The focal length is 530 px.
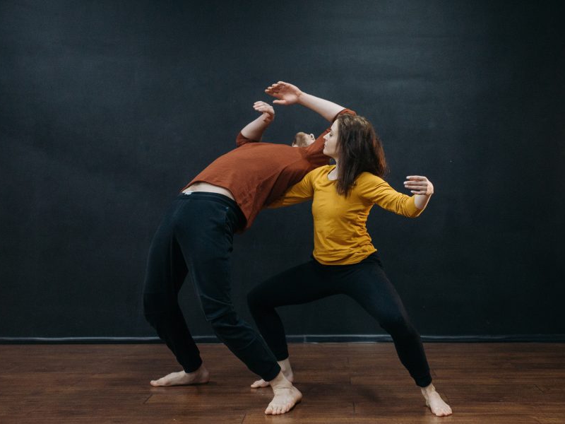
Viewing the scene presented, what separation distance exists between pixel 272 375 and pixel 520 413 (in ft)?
3.14

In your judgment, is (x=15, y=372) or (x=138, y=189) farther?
(x=138, y=189)

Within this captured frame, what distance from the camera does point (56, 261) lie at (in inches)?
136

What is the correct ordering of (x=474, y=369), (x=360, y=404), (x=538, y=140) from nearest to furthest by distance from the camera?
(x=360, y=404) < (x=474, y=369) < (x=538, y=140)

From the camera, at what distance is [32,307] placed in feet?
11.3

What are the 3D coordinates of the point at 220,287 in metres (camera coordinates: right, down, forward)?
(-0.24, 0.30, 2.09)

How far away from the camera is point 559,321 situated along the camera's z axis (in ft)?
10.7

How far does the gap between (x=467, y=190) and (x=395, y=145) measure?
543 mm

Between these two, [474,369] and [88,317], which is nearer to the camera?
[474,369]

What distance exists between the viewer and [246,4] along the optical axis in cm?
344

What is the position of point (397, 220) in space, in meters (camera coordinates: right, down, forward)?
(0.74, 0.05, 3.39)

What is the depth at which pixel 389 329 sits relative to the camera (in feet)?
6.55

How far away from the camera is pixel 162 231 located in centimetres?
221

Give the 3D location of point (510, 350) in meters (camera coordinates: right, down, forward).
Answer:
(1.33, 0.81, 3.06)

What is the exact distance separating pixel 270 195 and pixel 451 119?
5.36 ft

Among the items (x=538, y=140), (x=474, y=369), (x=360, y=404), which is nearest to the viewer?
(x=360, y=404)

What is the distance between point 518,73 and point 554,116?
1.17 ft

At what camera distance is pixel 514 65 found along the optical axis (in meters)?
3.35

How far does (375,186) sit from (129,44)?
213 centimetres

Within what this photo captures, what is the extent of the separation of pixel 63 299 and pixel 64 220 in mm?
501

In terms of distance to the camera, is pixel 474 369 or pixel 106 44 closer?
pixel 474 369

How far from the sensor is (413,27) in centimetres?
340

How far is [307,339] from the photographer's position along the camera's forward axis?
11.0 feet
